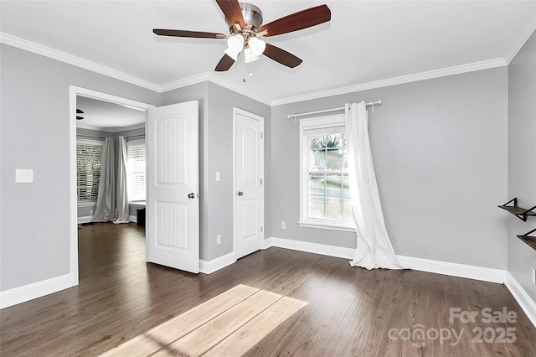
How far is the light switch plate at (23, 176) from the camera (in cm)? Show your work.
Opposite edges: (15, 176), (33, 176)
Physical span ≈ 17.4 cm
Apparent span = 33 - 15 = 18 px
Focal length ≈ 270 px
Distance from the camera = focal length * physical span / apparent span = 270 * 17.4 / 18 = 261.0 cm
